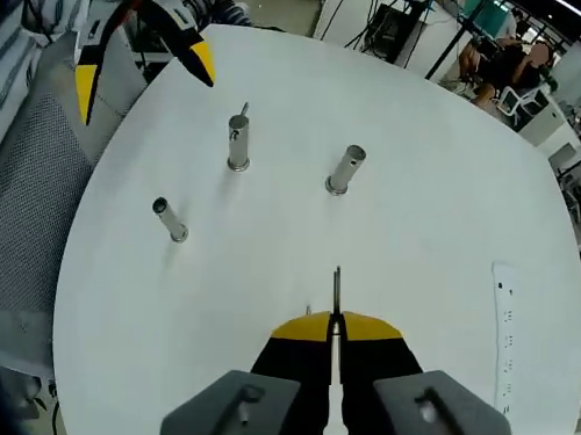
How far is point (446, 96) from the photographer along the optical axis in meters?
0.440

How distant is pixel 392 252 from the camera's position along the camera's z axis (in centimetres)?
25.6

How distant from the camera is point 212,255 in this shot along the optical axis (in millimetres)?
224

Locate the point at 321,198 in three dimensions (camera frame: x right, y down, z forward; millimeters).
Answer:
(34, -20, 268)

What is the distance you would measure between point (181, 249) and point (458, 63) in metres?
2.386

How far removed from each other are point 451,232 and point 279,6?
312.9cm

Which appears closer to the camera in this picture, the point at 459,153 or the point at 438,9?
the point at 459,153

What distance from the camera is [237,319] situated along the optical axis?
20.4 centimetres

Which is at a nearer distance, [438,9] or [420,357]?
[420,357]

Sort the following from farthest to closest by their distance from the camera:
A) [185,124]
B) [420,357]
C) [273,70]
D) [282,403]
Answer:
1. [273,70]
2. [185,124]
3. [420,357]
4. [282,403]

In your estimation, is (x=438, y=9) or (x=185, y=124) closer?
(x=185, y=124)

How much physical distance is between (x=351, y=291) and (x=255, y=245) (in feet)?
0.343

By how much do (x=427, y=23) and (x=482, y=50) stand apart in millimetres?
635

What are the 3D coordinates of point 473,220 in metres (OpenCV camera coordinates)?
(0.275, 0.009, 0.299)

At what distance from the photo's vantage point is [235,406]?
48 millimetres

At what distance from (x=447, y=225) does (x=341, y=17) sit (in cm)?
191.7

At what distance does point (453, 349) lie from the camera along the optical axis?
215mm

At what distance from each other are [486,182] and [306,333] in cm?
44.6

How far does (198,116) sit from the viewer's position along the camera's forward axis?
0.287m

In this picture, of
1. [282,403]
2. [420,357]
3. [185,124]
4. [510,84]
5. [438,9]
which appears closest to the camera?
[282,403]

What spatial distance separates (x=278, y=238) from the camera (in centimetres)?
24.2

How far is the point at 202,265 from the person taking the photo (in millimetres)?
218

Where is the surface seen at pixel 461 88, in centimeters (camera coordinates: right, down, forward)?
(149.6, -115.6, 157.8)
